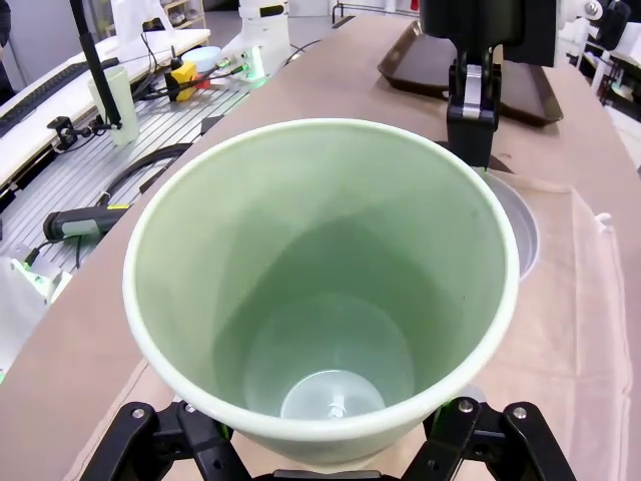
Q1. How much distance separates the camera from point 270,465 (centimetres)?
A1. 18.2 centimetres

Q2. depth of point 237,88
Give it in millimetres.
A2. 803 millimetres

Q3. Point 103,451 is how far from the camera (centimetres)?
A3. 7.0 centimetres

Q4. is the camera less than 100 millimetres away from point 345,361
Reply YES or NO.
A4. NO

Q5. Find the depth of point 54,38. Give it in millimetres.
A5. 1879 millimetres

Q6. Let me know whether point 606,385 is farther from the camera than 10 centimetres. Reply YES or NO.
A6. YES

